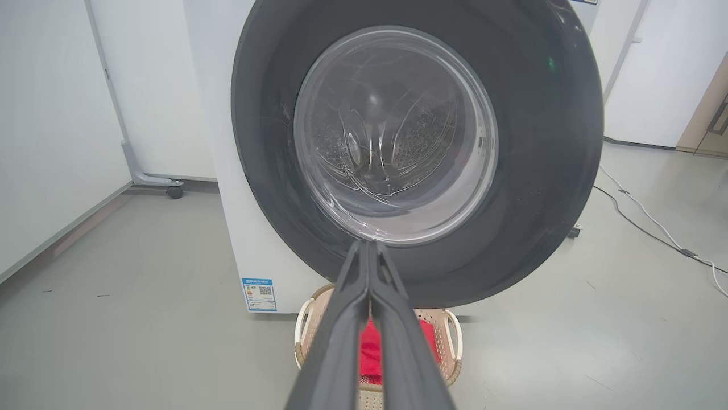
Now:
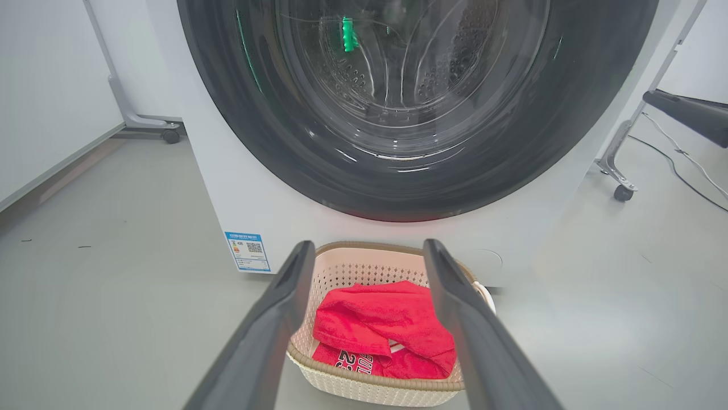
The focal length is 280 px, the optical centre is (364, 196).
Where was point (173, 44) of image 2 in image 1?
[222, 142]
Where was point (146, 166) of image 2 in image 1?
[155, 221]
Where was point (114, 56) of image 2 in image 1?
[128, 123]
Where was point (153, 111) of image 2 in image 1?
[158, 170]
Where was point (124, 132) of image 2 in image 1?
[131, 188]
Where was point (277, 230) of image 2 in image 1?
[285, 275]
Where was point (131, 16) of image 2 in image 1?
[149, 92]
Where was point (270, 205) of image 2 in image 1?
[281, 254]
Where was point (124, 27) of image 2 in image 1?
[141, 100]
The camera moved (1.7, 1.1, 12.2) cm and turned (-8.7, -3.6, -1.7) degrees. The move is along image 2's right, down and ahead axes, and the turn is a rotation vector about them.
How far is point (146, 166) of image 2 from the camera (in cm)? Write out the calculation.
Same point in image 1: (155, 221)
Lens distortion: small
With the camera's turn undone = (155, 221) rotated by (8.7, 3.6, 1.7) degrees = (181, 173)
Shift in x = 181 - 146 = 35 px
Pixels from centre = 181 - 364 = -183 px
Depth = (focal length * move right - pixels from centre * move ahead) / shift = (280 * 1.7 - (-183) * 12.2) / 35 = (476 - (-2232.6)) / 35 = 2708.6 / 35 = 77.4 cm
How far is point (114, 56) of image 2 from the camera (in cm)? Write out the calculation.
Same point in image 1: (128, 123)
Lens distortion: too large to triangulate
Estimated depth: about 82.3 cm
